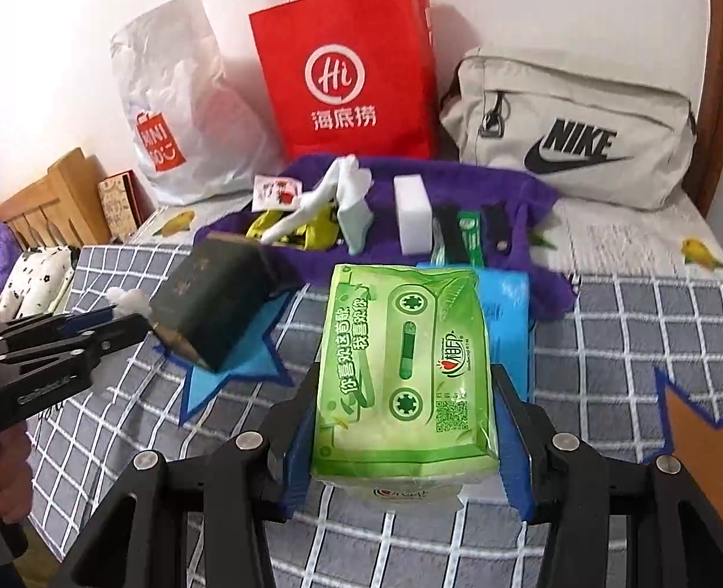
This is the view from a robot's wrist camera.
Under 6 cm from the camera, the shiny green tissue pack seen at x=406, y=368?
No.
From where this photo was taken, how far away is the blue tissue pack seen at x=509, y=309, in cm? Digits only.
22.4
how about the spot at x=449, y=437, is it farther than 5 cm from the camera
Yes.
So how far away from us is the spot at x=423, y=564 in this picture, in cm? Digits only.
17.2
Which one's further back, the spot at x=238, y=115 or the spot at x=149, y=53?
spot at x=238, y=115
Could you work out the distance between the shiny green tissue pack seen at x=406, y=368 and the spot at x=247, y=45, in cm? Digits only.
65.8
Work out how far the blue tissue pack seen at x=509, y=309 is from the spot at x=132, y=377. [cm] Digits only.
35.7
